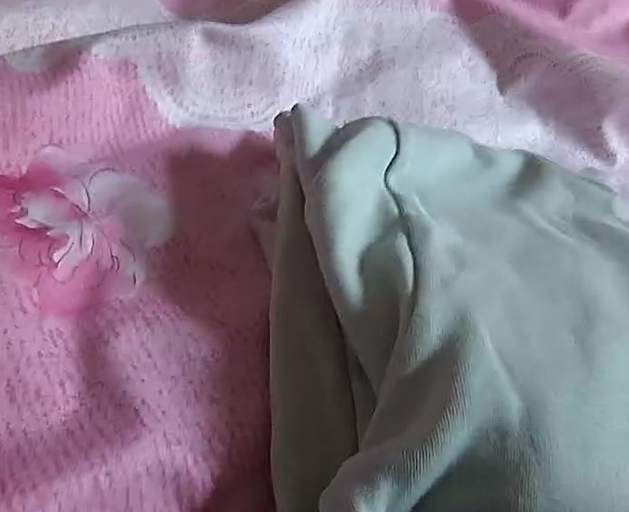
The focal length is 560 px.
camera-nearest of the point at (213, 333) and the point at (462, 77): the point at (213, 333)
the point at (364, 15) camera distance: 27.0cm
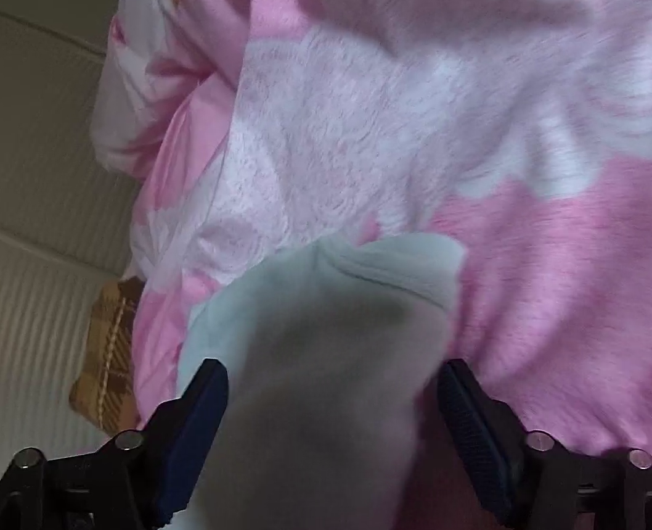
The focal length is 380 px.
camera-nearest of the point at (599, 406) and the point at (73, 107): the point at (599, 406)
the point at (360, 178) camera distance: 16.6cm
